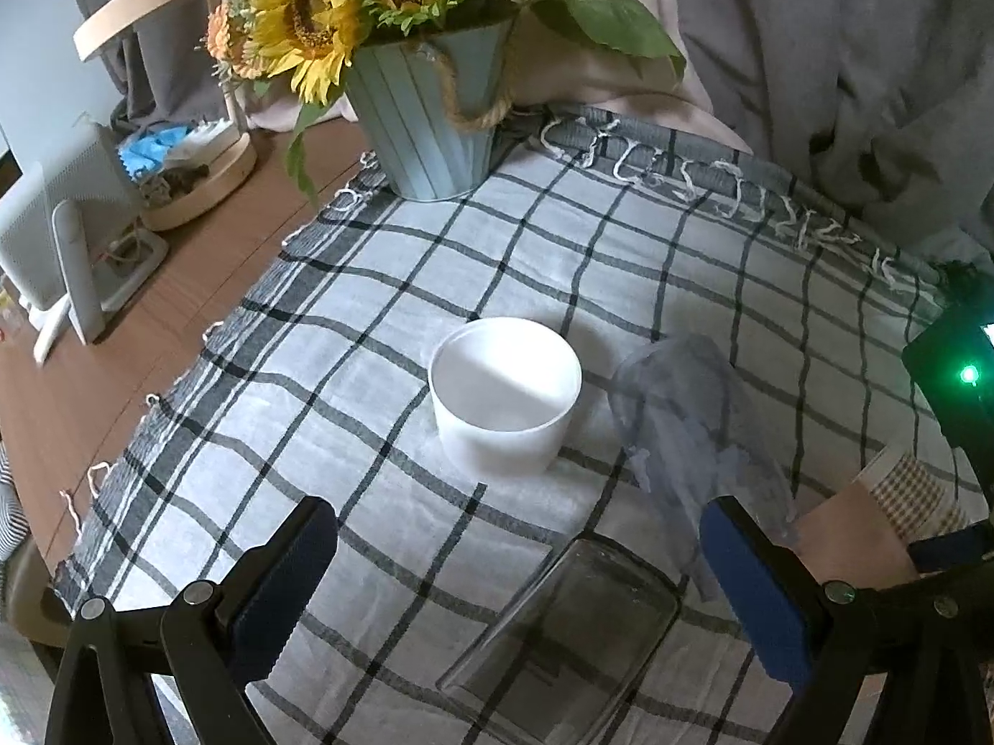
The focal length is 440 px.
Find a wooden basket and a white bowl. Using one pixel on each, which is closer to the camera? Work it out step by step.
Wooden basket: at (193, 174), depth ≈ 37.0 cm
White bowl: at (506, 390), depth ≈ 19.5 cm
Depths: 19.5 < 37.0
Closer: white bowl
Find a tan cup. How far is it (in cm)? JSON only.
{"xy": [847, 534], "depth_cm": 15.9}
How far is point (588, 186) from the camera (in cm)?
37.7
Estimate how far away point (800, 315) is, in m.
0.299
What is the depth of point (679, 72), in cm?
28.0
